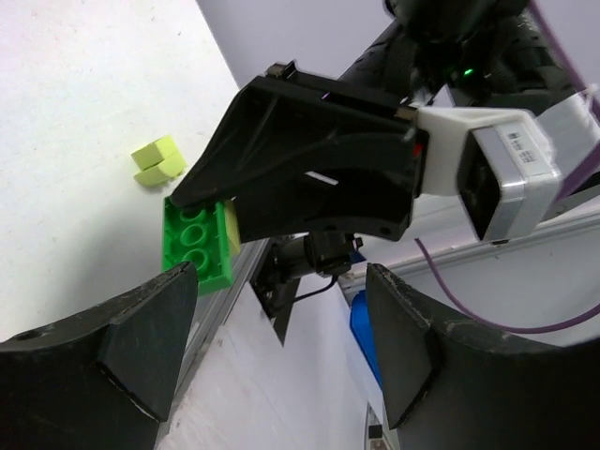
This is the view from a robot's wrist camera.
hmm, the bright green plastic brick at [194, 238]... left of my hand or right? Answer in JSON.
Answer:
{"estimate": "left"}
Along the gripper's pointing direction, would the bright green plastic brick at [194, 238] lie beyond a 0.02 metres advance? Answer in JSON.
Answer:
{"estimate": true}
